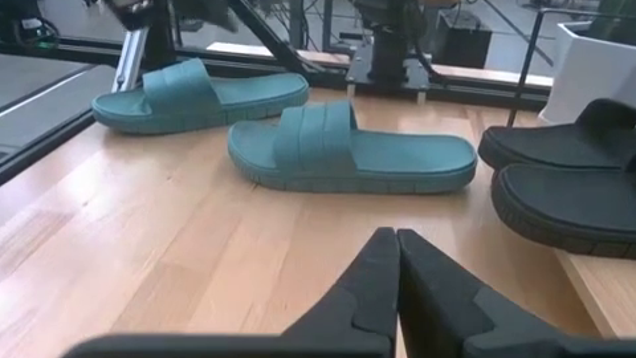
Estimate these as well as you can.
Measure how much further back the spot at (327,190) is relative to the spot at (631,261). Looks like 13.6 cm.
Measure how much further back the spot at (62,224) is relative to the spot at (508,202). Looks like 7.0 cm.
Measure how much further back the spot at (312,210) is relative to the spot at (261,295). Looks like 8.9 cm.
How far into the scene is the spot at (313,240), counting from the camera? The camera is 36.6 cm from the spot at (313,240).
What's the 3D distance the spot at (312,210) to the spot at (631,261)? Around 25.7 cm, point to point.
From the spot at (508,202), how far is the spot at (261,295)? Around 19.1 cm.
